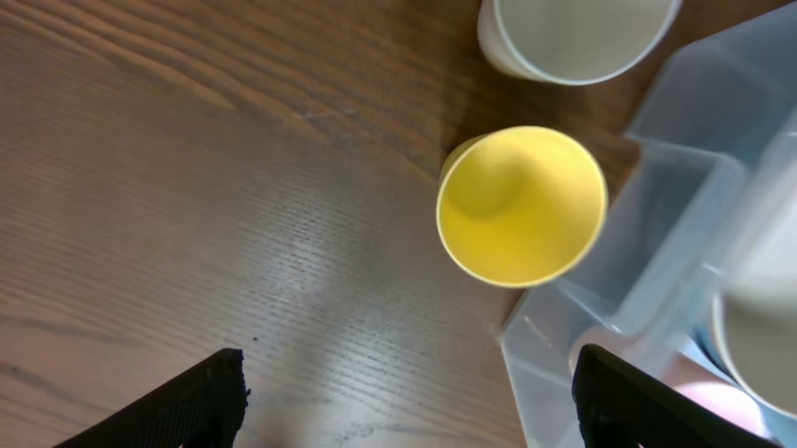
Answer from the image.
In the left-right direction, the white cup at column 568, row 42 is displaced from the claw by 10.3 centimeters right.
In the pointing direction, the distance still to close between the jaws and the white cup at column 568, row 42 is 20.1 centimeters.
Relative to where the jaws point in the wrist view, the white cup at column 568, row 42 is 6.4 centimeters up.
